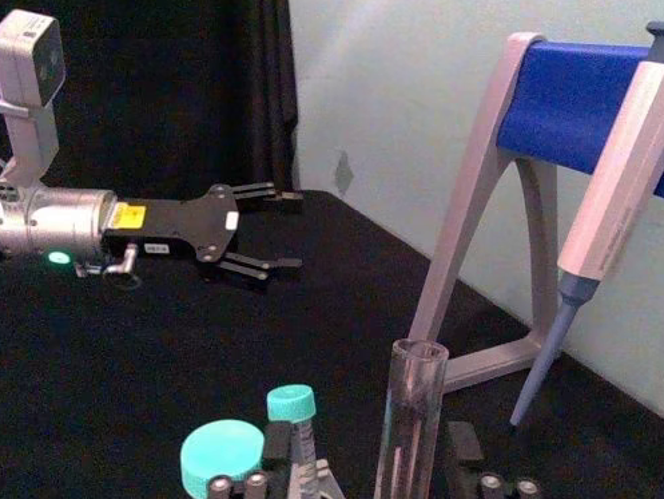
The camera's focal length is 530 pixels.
The point at (88,260) has a depth from the camera of 0.410 metres.
The depth of the point at (496,272) is 0.566 metres.
Of the point at (18,166) and the point at (59,94), the camera is farther from the point at (59,94).
The point at (201,494) and the point at (126,131) differ in depth, and the closer of them is the point at (201,494).
The point at (484,331) is at a depth of 0.517 metres.
The distance of the point at (88,260) from the point at (201,494) is about 0.268 metres.
